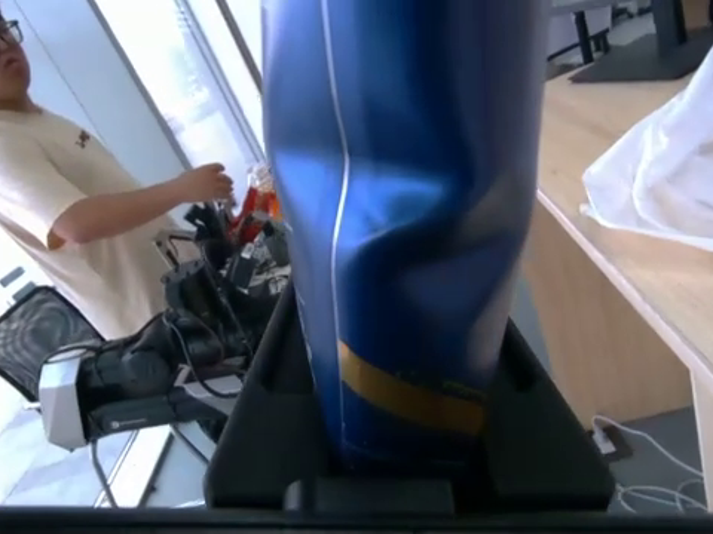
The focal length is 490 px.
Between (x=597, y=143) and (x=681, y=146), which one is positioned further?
(x=597, y=143)

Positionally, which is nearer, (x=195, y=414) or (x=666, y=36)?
(x=195, y=414)

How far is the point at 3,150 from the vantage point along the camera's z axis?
1.136 m

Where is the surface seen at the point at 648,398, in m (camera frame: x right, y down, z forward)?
(0.779, 0.352, 1.308)

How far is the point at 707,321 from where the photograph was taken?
1.104 ft

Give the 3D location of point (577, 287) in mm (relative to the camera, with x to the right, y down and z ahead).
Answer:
(530, 49, 1177)

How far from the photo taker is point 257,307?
60.0 centimetres

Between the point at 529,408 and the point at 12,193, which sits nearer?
the point at 529,408

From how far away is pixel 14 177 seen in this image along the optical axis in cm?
112.1

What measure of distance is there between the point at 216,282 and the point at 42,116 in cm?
101.7

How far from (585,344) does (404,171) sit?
1.353 metres

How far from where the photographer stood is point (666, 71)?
76.6 centimetres

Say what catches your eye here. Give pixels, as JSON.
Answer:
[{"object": "tube", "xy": [409, 223]}]

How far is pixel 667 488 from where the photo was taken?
1.187 meters

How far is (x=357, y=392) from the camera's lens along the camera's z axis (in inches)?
2.51

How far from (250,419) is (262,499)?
0.013 metres

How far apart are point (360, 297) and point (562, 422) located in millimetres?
42

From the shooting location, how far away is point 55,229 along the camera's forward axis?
1.102 metres
